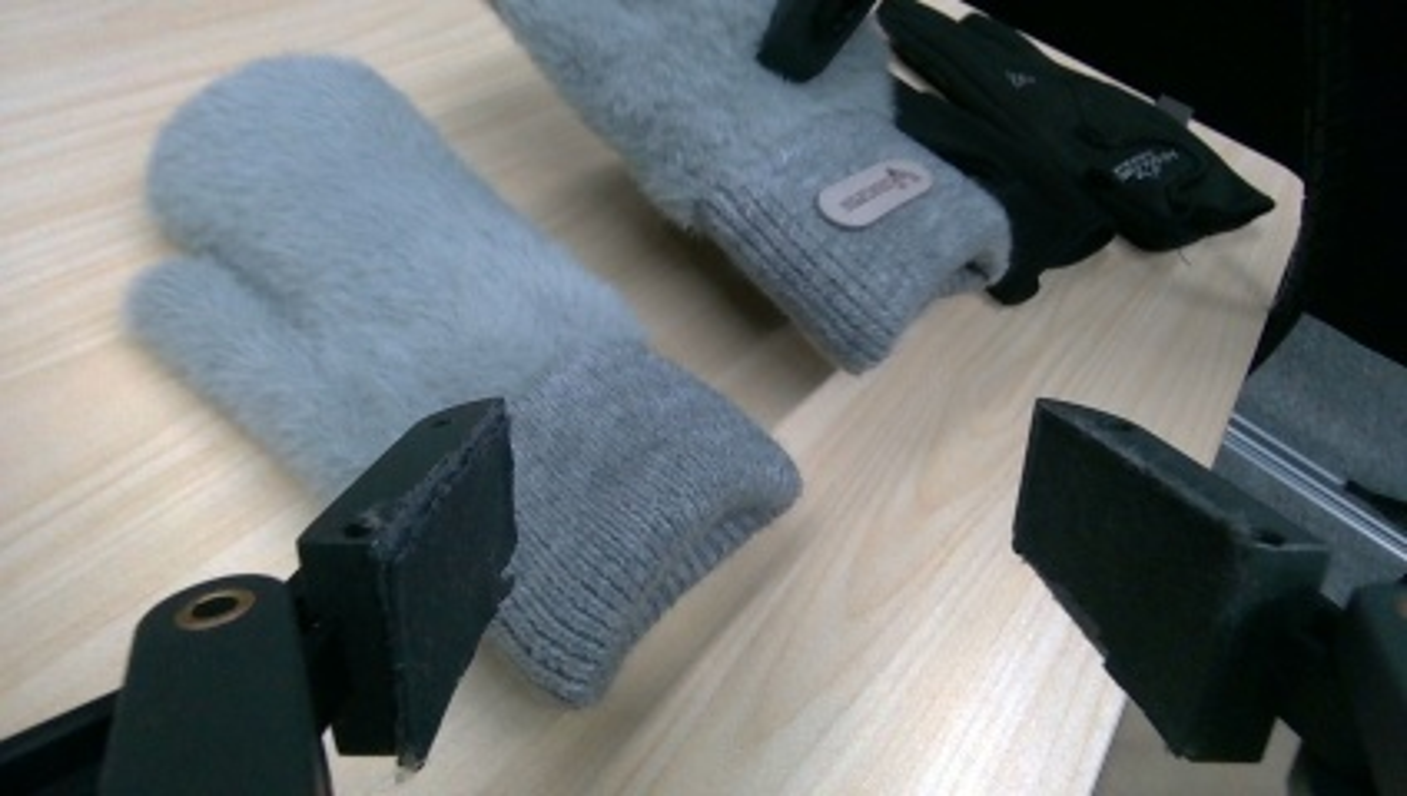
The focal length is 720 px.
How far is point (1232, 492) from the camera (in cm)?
7.3
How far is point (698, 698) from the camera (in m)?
0.166
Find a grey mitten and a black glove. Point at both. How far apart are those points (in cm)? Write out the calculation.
Grey mitten: at (373, 303), depth ≈ 18.5 cm
Black glove: at (1176, 197), depth ≈ 32.3 cm
Offset across the image ≈ 30.6 cm
Depth offset = 32.3 - 18.5 = 13.8 cm
Total distance = √(offset across the image² + depth offset²) = √(30.6² + 13.8²) = 33.6 cm
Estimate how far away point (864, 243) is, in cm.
18.1
